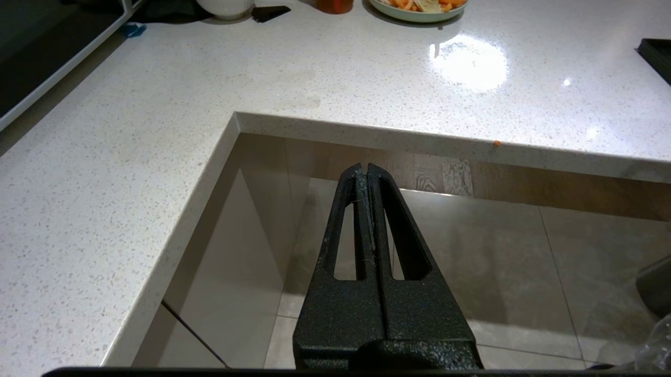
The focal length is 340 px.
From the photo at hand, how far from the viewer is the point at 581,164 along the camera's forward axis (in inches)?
16.66

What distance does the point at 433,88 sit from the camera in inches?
18.78

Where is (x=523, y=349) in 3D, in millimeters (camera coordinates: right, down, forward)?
(606, 501, 1084)

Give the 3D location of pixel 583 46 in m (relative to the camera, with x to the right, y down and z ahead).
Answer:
(0.424, -0.249, 0.578)

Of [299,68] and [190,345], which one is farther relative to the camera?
[299,68]

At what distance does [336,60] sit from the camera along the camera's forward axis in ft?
1.701

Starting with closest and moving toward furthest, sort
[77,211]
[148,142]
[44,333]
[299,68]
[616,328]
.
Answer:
[44,333]
[77,211]
[148,142]
[299,68]
[616,328]

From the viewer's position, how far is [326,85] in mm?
474

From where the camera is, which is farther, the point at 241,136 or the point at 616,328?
the point at 616,328

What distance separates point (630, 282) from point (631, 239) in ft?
0.718

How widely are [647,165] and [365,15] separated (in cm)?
48.4

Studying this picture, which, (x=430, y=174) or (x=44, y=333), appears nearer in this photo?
(x=44, y=333)

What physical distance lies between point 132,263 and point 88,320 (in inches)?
2.01

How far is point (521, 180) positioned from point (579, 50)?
1107 millimetres

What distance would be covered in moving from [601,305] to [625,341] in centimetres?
12.0

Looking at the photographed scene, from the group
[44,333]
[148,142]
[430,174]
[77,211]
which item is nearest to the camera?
[44,333]

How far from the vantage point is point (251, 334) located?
766mm

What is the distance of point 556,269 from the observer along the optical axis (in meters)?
1.271

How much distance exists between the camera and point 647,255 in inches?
51.83

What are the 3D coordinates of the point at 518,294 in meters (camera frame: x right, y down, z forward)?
(0.654, 0.359, 1.206)

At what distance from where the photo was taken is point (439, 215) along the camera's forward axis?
142.0 centimetres

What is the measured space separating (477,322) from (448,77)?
0.928 metres

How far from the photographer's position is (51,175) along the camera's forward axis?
35.5 cm
